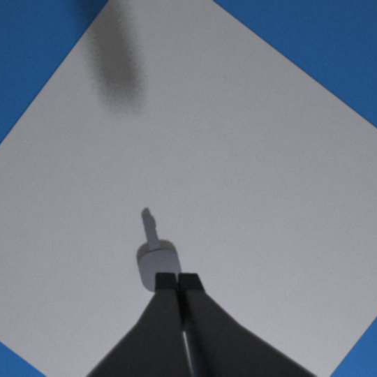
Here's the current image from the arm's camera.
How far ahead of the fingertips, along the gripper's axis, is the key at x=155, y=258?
5.1 cm
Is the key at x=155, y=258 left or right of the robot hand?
Left
